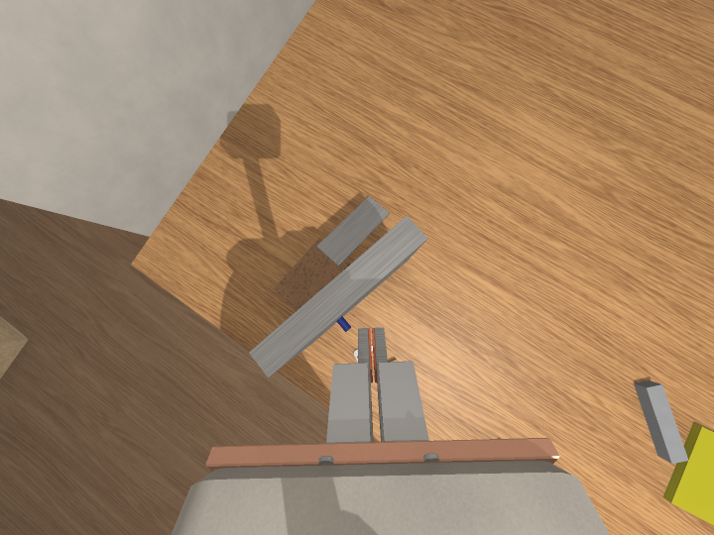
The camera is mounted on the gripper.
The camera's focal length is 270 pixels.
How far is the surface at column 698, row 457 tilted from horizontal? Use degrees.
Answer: 0°
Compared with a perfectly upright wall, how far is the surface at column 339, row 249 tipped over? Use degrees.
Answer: 75°
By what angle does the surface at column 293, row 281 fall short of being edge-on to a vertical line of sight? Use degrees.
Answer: 90°
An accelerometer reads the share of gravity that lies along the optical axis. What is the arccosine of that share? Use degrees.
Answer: 7°
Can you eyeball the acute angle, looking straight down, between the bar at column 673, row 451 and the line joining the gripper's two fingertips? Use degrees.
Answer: 80°
